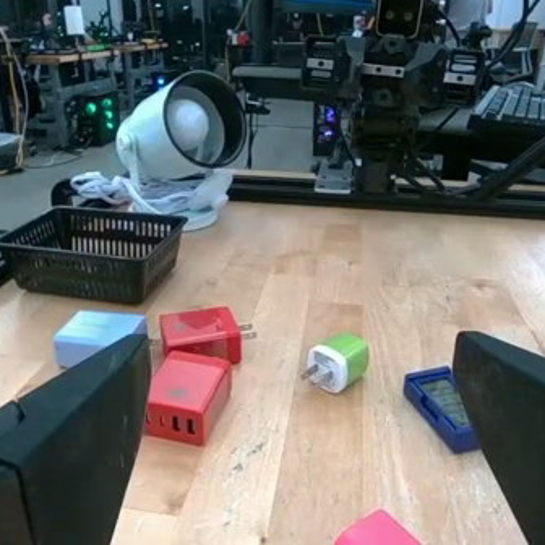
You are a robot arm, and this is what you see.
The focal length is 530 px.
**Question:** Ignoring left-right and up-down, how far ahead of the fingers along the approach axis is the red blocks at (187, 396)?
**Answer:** 175 mm

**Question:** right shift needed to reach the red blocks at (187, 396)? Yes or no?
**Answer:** no

